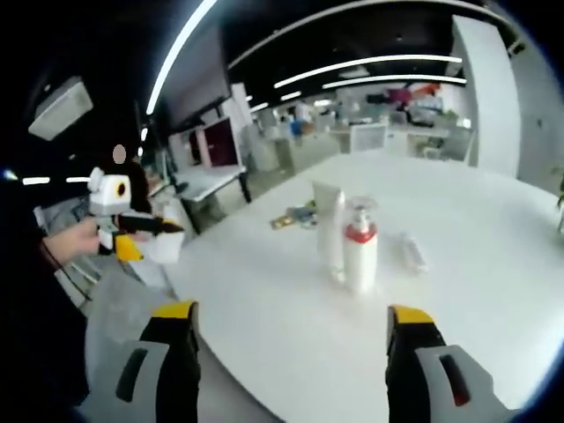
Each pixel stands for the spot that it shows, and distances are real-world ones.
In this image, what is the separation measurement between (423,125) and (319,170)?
2.623 metres

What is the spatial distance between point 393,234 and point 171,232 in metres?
0.474

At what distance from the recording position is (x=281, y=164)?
3816mm

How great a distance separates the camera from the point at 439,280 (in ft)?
0.827

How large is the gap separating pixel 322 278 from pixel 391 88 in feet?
17.425

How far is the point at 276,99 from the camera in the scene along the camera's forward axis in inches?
175.45

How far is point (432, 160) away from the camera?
776 millimetres

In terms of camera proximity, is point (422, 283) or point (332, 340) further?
point (422, 283)

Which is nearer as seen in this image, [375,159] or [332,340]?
[332,340]

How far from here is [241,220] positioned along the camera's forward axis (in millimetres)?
643

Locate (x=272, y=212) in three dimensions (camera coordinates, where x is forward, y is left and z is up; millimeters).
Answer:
(638, 68, 26)

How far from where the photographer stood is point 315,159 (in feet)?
9.391

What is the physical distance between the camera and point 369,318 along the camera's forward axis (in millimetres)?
246

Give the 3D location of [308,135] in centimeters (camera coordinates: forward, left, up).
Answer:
(270.7, -25.3, 133.3)

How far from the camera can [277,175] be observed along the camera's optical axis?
11.734ft

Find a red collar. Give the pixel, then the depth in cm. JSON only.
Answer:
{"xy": [359, 235], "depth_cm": 23.4}

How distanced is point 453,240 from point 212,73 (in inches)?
35.03

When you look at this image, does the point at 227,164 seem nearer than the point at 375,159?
Yes
